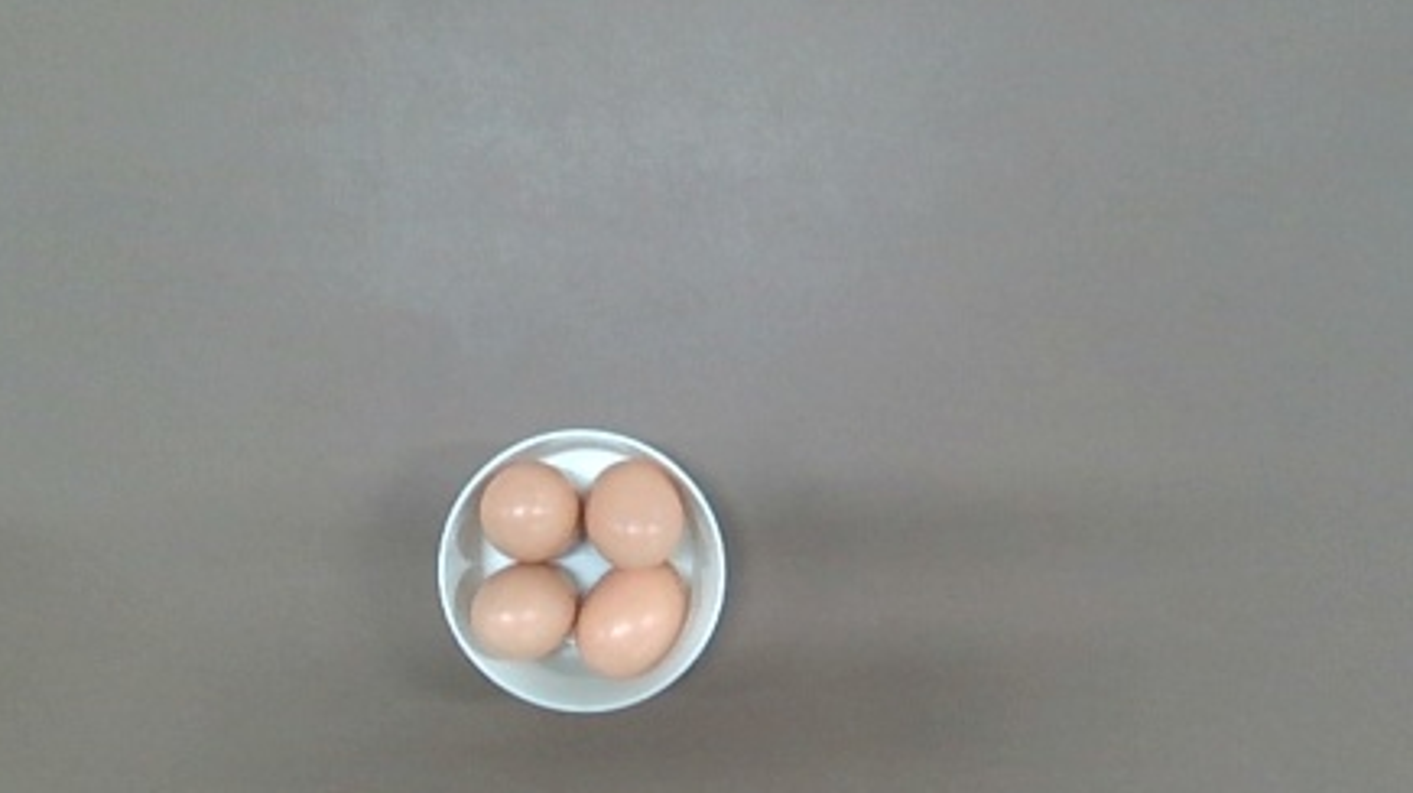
The span of the egg at (628, 625) from edge to edge is 0.045 m.
In reality, the bowl at (579, 453) is 0.121 m wide.
The camera sees the bowl at (579, 453) at a depth of 0.545 m.
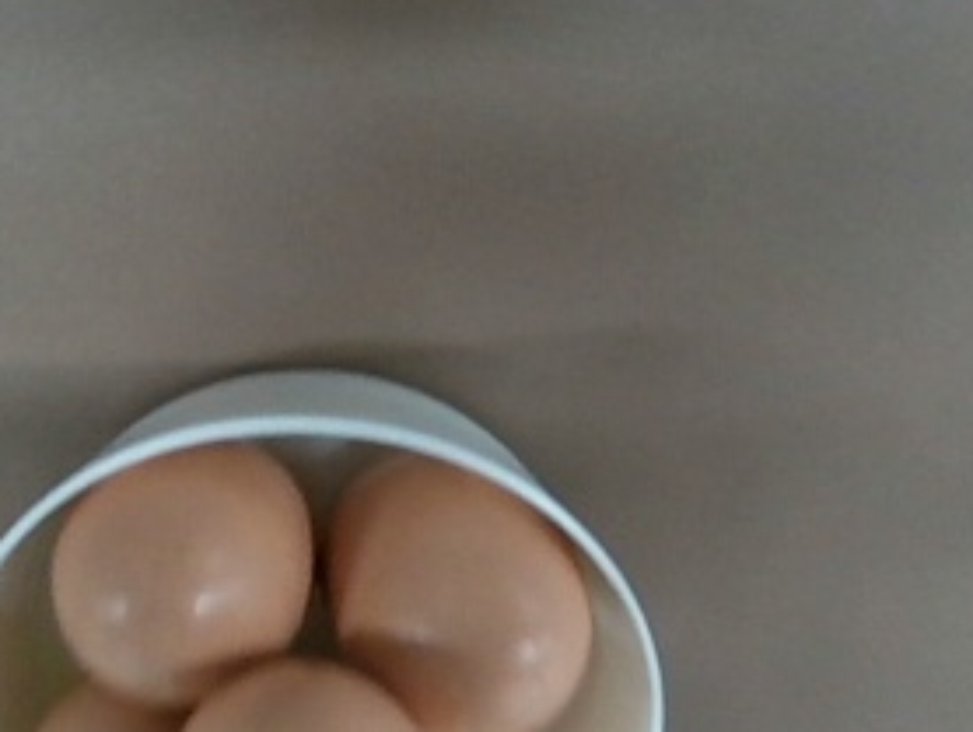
The camera sees the egg at (183, 555) at a depth of 0.209 m.
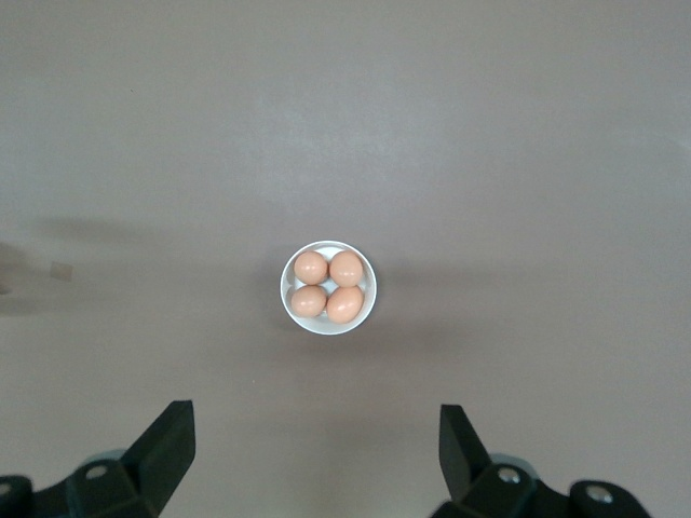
The camera sees the egg at (347, 264) at a depth of 0.510 m.
